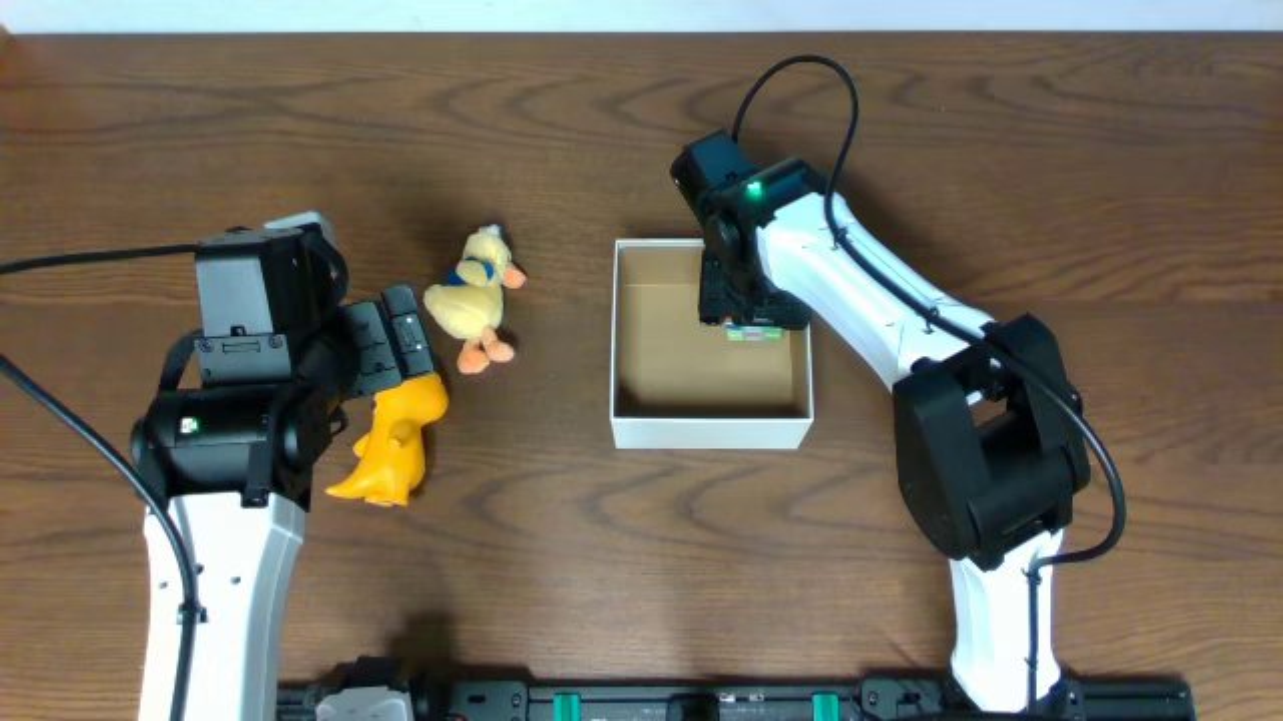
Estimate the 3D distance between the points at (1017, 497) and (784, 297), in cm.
34.3
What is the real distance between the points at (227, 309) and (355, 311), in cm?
13.2
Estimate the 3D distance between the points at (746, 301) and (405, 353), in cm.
29.4
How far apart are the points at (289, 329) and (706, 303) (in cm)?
40.3
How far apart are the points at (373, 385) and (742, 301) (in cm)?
32.2
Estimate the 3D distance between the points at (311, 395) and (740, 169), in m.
0.385
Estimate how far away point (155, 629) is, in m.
0.422
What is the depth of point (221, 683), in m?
0.413
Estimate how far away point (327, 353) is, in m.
0.580
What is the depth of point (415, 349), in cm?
65.7
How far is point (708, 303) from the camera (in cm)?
83.0
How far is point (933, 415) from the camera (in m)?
0.491
